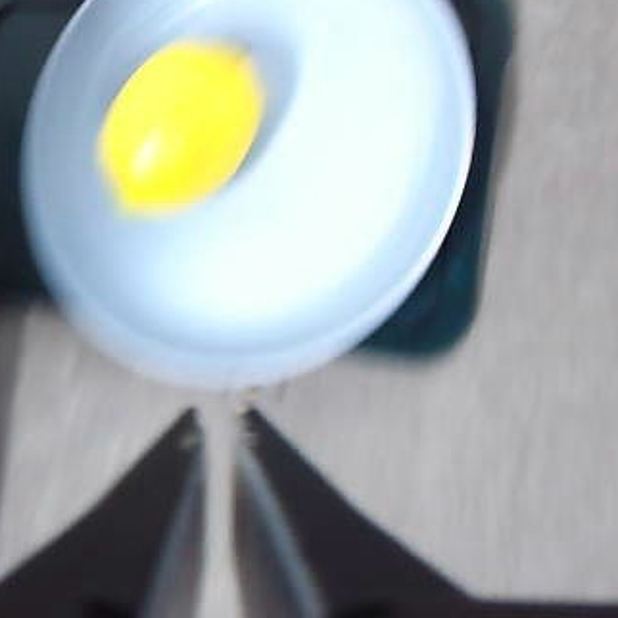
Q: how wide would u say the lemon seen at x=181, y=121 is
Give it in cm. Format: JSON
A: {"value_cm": 7.6}
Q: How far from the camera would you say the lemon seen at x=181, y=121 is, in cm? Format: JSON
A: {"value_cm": 33.0}
